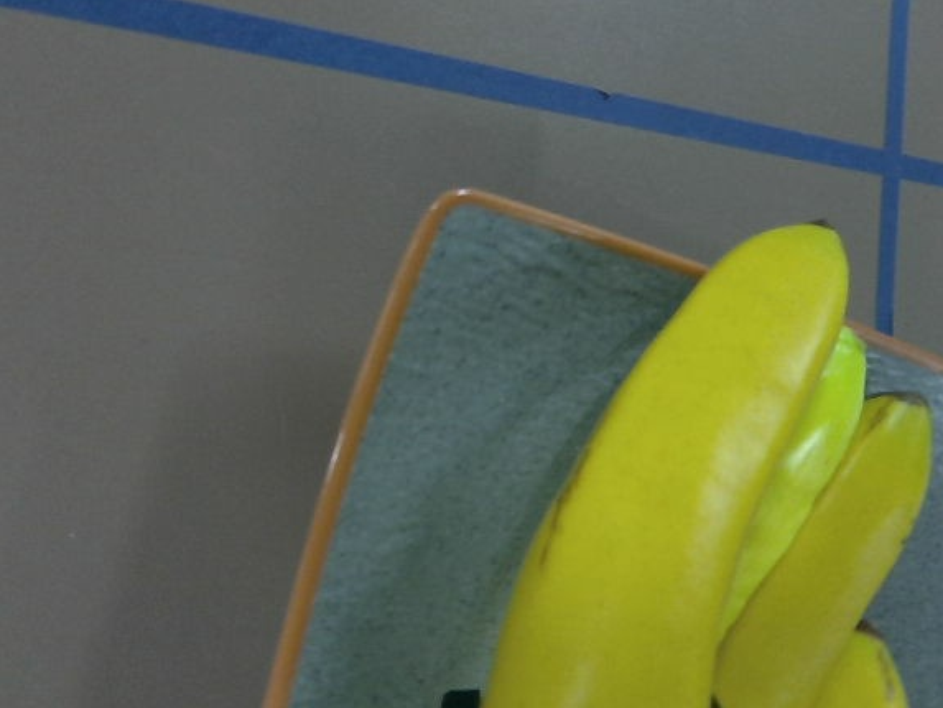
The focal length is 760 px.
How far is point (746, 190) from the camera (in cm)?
27.4
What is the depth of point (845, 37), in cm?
29.2
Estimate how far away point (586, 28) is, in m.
0.244
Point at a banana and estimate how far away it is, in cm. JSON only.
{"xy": [611, 626], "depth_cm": 11.6}
